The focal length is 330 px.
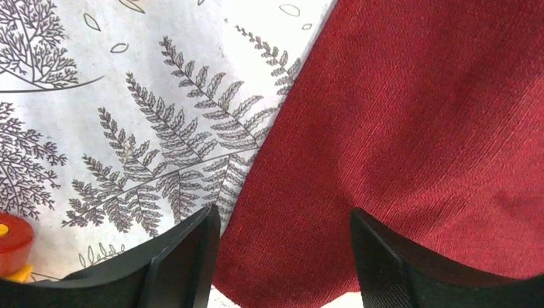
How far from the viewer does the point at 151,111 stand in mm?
138

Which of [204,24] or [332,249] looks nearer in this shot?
[204,24]

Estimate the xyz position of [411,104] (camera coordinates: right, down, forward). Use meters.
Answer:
(0.063, -0.022, 0.147)

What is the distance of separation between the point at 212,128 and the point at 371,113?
70mm

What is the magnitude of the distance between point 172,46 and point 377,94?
88 mm

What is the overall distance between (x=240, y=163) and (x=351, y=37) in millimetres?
71

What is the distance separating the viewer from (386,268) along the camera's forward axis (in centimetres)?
9.1

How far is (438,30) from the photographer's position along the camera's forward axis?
0.142 m

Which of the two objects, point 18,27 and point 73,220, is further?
point 73,220

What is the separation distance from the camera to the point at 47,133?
13.5 centimetres

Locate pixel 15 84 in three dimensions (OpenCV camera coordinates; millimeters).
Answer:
(-95, -26, 129)

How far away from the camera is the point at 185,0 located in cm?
12.9

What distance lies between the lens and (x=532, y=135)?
0.151 m

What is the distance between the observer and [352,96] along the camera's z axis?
0.475 ft

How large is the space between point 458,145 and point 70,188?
0.554ft

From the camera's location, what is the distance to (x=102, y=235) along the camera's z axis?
148 millimetres

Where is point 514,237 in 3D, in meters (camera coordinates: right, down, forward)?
(0.134, 0.046, 0.175)

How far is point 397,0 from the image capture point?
0.138m

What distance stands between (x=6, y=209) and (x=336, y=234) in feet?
0.464

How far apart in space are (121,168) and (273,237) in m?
0.073

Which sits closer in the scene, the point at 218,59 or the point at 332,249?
the point at 218,59
